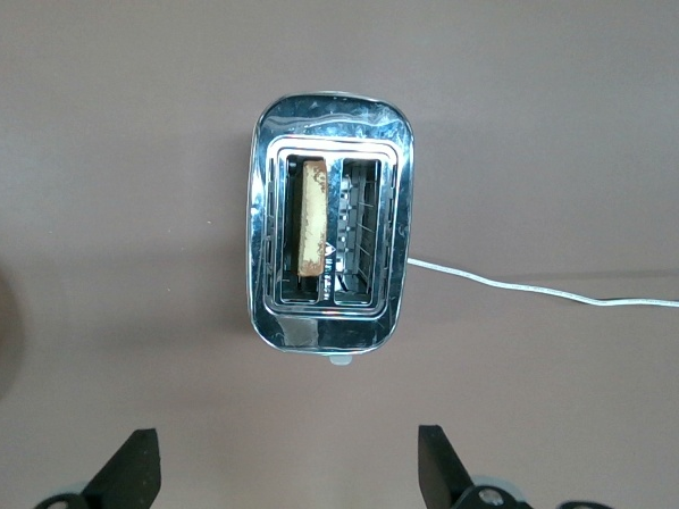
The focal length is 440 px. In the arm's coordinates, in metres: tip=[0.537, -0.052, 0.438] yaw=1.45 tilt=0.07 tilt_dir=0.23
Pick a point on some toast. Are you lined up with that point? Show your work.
Toast: pixel (313, 233)
Where the gripper would land: (297, 282)
Gap right in the image ≈ 0.016 m
Gap up in the image ≈ 0.053 m
Image right, in the arm's axes = (cos(yaw), sin(yaw)) = (cos(1.45), sin(1.45)) = (0.121, 0.993)
Image up, in the arm's axes = (-sin(yaw), cos(yaw)) = (-0.993, 0.121)
Move = gap right * image right + gap up * image up = 0.016 * (0.121, 0.993) + 0.053 * (-0.993, 0.121) = (-0.051, 0.022) m
New position = tip + move = (0.537, -0.052) + (-0.051, 0.022) = (0.486, -0.030) m
Distance to move = sqrt((-0.051)^2 + 0.022^2) = 0.056 m
Lined up (within 0.02 m)? 0.056 >= 0.02, so no
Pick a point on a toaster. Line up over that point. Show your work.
Toaster: pixel (333, 330)
Where the gripper would land: (297, 282)
Gap right in the image ≈ 0.035 m
Gap up in the image ≈ -0.044 m
Image right, in the arm's axes = (cos(yaw), sin(yaw)) = (cos(1.45), sin(1.45)) = (0.121, 0.993)
Image up, in the arm's axes = (-sin(yaw), cos(yaw)) = (-0.993, 0.121)
Move = gap right * image right + gap up * image up = 0.035 * (0.121, 0.993) + (-0.044) * (-0.993, 0.121) = (0.048, 0.029) m
New position = tip + move = (0.537, -0.052) + (0.048, 0.029) = (0.585, -0.023) m
Distance to move = sqrt(0.048^2 + 0.029^2) = 0.056 m
Already lined up (within 0.02 m)? 0.056 >= 0.02, so no
